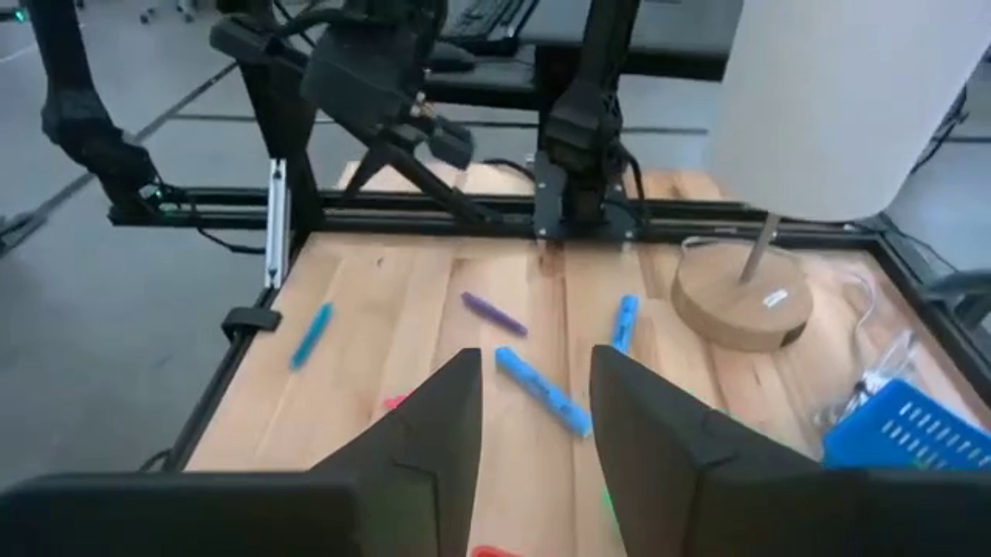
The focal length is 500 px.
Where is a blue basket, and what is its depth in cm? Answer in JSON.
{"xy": [903, 432], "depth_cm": 42.2}
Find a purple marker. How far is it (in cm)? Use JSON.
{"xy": [483, 308], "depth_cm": 55.8}
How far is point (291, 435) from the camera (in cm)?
45.0
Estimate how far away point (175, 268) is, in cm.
187.9
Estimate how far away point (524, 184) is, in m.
0.742
